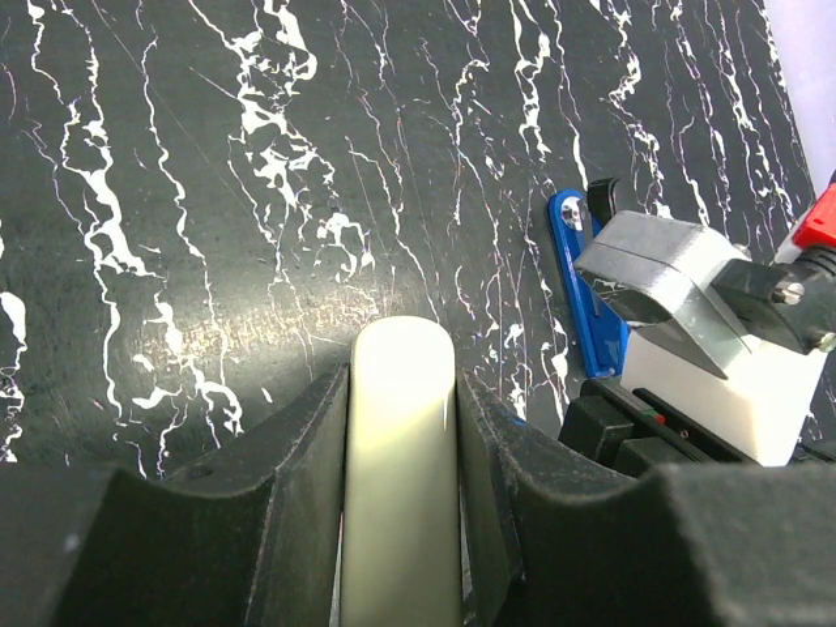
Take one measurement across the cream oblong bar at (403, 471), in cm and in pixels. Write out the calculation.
Actual size ≈ 2.7 cm
Endpoints: (346, 471), (456, 471)
Size in the image = 456 − 346 = 110 px
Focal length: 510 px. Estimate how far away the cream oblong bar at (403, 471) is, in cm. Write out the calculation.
Depth = focal length × actual size ÷ size in the image = 510 × 2.7 ÷ 110 = 12.5 cm
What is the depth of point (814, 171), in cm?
58.9
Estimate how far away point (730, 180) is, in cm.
51.8
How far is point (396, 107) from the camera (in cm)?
36.5
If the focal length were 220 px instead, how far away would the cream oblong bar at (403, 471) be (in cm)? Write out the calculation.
Depth = focal length × actual size ÷ size in the image = 220 × 2.7 ÷ 110 = 5.4 cm
